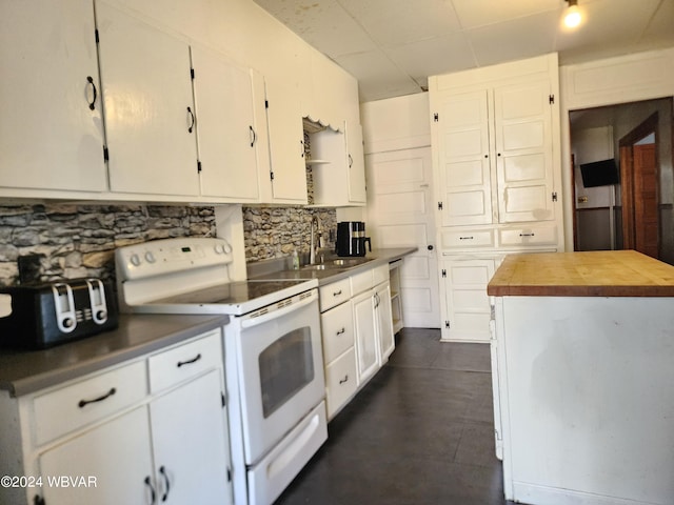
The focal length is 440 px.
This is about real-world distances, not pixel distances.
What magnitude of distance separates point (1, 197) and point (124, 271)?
2.08ft

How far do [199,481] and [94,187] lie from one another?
110 cm

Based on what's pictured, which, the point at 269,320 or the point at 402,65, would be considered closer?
the point at 269,320

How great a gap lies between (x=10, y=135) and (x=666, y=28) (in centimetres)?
415

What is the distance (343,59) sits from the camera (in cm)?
352

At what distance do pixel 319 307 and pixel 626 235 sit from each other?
5.34 meters

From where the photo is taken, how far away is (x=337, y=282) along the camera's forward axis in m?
2.70

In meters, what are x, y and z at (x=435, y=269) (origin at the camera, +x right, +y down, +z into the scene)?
(1.04, 0.18, 4.63)

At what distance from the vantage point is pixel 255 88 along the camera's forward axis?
2477mm

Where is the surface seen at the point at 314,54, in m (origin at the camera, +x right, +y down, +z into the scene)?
(-0.17, -1.47, 3.25)

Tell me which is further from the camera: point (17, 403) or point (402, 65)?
point (402, 65)

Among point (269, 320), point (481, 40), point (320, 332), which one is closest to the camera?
point (269, 320)

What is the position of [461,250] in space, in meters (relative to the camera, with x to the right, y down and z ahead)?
(1.18, -0.01, 4.14)

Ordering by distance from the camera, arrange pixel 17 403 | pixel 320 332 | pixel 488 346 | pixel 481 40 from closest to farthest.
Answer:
pixel 17 403 < pixel 320 332 < pixel 481 40 < pixel 488 346

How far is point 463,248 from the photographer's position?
413 centimetres

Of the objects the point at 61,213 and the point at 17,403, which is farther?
the point at 61,213

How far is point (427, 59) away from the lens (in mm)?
3654

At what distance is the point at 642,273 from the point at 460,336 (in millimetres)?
2420

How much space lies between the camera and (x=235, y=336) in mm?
1717

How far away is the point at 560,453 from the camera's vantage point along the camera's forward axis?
178 centimetres

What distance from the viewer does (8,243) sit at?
1563 millimetres

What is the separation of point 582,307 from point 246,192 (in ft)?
5.55

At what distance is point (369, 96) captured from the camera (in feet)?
15.0
